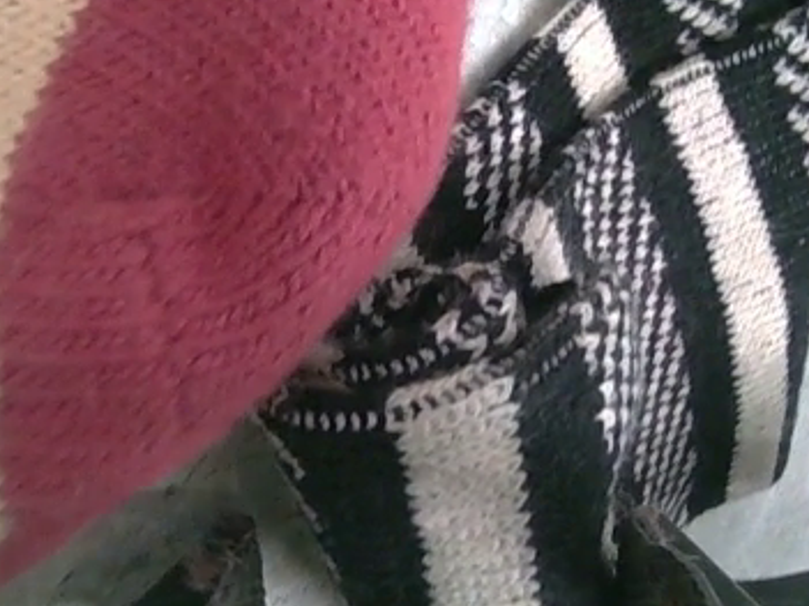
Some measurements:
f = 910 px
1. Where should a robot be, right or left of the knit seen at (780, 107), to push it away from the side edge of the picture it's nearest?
right
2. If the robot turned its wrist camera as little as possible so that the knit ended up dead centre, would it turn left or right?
right
